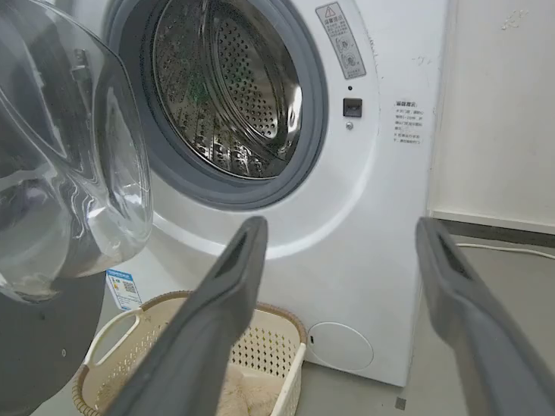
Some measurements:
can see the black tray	NO.
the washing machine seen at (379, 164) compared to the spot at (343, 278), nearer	washing machine seen at (379, 164)
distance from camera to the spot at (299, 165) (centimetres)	49.4
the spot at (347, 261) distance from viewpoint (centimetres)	51.1
